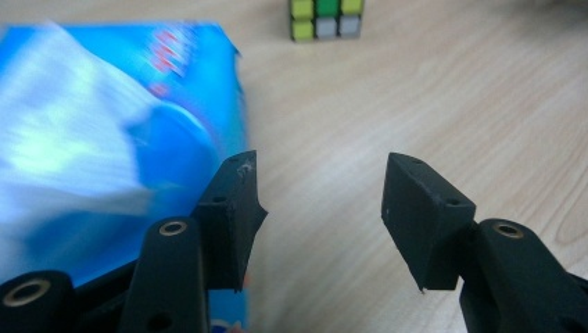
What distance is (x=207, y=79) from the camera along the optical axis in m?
0.143

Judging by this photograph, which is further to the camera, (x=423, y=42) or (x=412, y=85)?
(x=423, y=42)

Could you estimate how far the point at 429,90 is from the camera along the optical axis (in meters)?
0.222

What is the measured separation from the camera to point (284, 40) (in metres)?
0.265

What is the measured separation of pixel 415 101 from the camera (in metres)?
0.216

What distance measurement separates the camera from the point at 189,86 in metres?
0.139

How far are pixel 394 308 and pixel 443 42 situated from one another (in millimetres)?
224

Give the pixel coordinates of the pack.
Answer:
[104, 139]

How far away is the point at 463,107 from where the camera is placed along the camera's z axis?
8.32 inches

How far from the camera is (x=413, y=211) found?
84 mm

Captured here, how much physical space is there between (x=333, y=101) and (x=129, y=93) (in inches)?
5.31

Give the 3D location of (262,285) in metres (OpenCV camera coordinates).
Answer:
(-0.015, 0.058, 0.148)

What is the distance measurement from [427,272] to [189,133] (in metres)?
0.104

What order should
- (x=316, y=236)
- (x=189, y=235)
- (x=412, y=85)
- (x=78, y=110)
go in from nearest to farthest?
1. (x=189, y=235)
2. (x=78, y=110)
3. (x=316, y=236)
4. (x=412, y=85)

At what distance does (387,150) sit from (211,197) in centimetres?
14.3

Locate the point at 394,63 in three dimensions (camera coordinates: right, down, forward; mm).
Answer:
(81, -84, 242)

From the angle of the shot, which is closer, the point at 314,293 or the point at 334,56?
the point at 314,293

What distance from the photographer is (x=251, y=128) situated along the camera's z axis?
0.680ft
